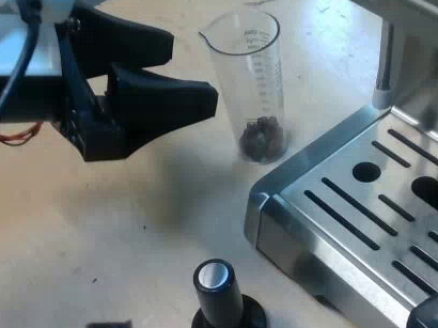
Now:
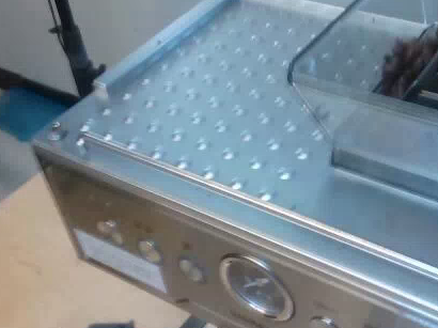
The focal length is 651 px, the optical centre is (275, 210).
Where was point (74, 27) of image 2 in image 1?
out of view
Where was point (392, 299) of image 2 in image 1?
out of view
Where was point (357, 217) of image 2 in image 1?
out of view
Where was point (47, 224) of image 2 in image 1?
[206, 1]
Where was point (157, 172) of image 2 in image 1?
out of view
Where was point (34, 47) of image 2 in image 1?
out of view
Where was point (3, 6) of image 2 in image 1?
out of view
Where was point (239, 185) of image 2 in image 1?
out of view
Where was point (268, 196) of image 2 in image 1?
out of view
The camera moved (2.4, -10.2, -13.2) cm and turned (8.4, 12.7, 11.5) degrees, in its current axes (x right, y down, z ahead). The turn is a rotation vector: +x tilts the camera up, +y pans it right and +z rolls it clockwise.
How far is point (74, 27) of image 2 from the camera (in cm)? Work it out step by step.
Match in image 1: out of view, so can't triangulate
Estimated depth ≈ 130.0 cm
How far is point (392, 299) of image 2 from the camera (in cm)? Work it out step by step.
Match in image 1: out of view, so can't triangulate
Estimated depth ≈ 28.2 cm
